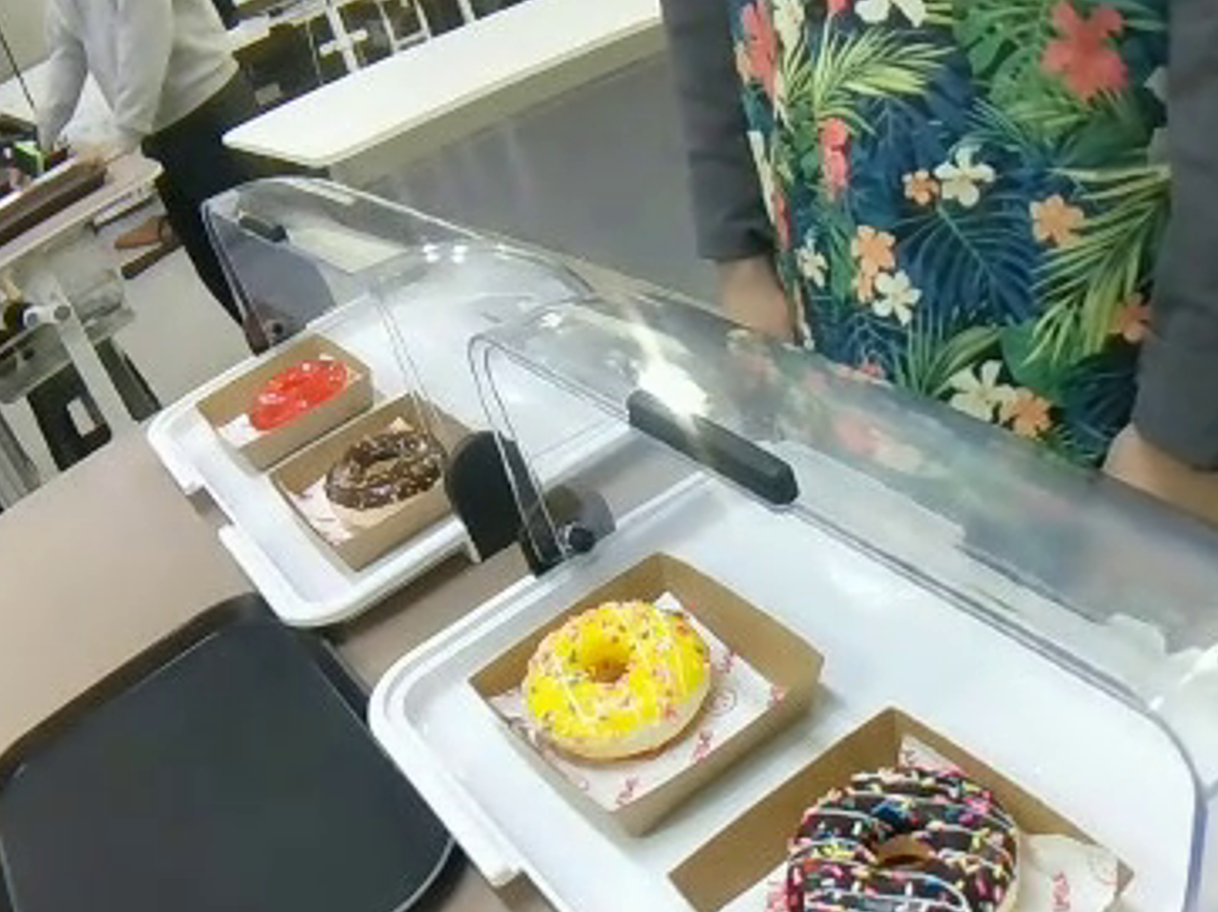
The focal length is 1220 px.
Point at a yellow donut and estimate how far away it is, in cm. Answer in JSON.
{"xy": [617, 678], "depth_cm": 61.5}
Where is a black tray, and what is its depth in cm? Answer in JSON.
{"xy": [200, 839], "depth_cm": 64.0}
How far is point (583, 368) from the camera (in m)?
0.543
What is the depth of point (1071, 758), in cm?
52.6
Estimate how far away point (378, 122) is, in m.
1.701
